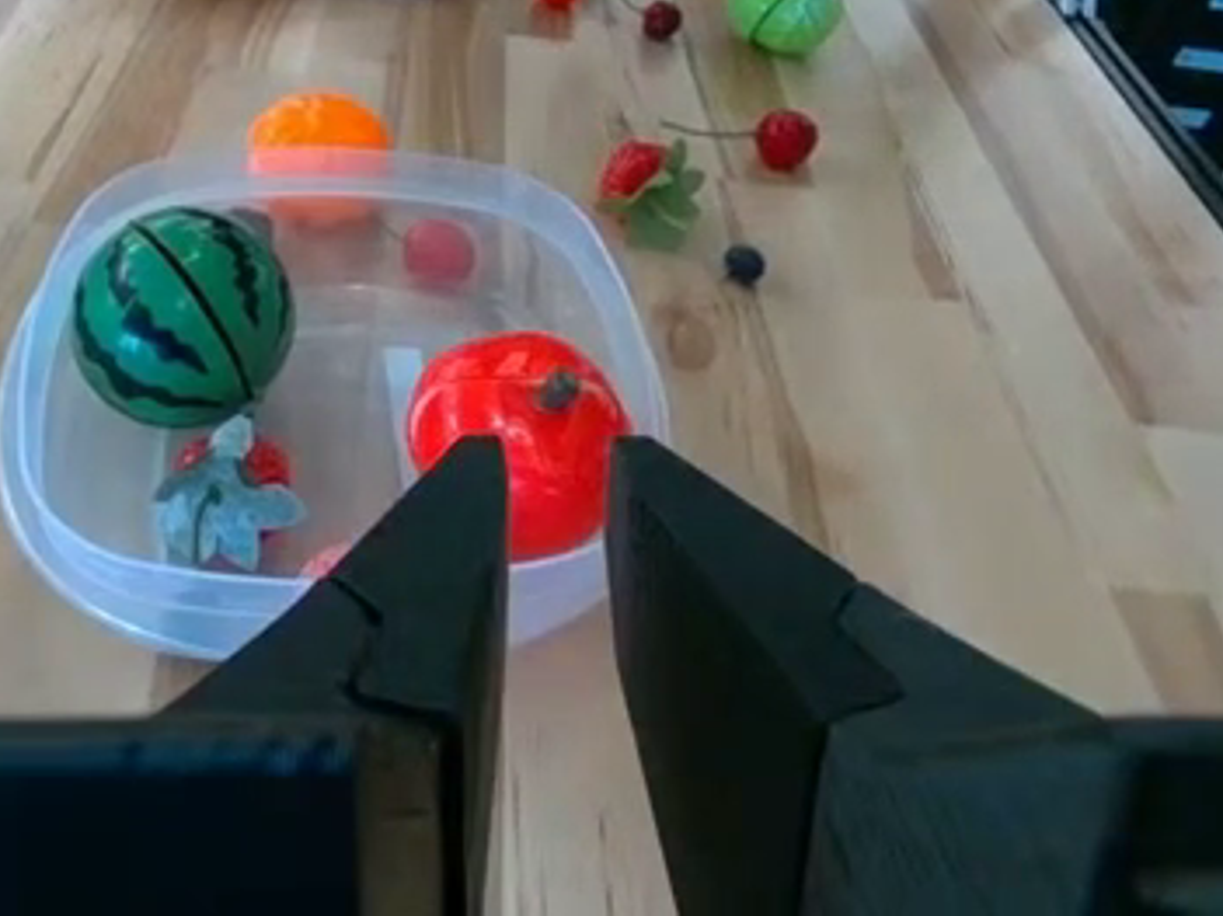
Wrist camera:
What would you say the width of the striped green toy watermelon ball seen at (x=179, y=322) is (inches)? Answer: 2.3 in, roughly.
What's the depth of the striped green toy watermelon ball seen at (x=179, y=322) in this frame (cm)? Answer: Its depth is about 29.2 cm.
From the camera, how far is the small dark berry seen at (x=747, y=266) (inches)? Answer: Roughly 16.4 in from the viewpoint.
